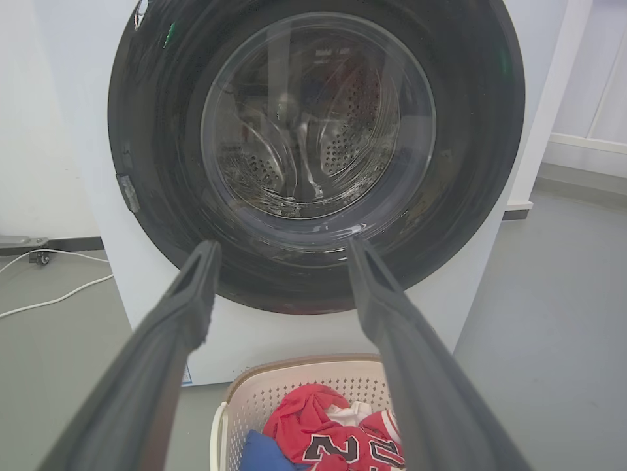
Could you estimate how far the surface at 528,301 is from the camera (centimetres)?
87.7
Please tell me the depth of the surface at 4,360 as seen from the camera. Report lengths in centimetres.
66.8
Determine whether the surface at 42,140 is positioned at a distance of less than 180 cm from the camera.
yes
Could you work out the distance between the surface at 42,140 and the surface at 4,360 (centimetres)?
58.6
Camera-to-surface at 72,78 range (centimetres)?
32.8
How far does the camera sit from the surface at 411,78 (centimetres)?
38.7
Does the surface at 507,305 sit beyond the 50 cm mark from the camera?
yes
